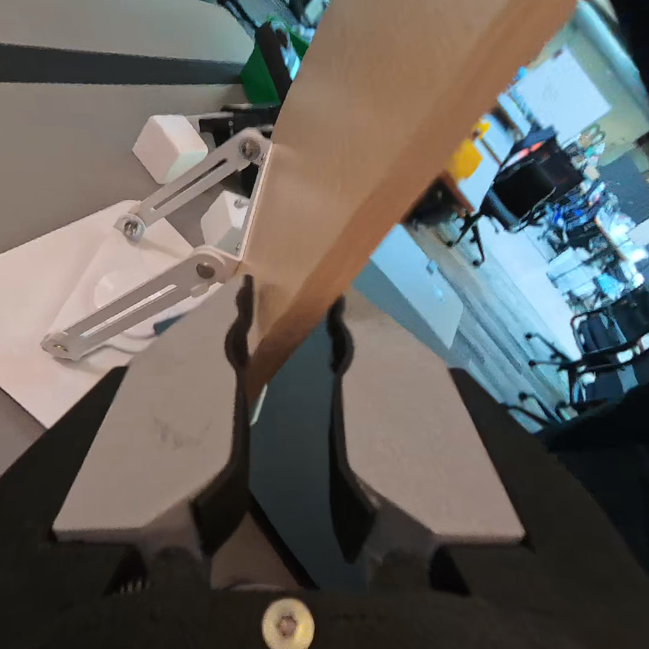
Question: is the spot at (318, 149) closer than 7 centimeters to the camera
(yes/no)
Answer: No

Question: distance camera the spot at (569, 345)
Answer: 463.7 centimeters

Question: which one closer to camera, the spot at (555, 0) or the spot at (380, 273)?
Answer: The spot at (555, 0)

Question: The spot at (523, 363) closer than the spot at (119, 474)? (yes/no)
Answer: No

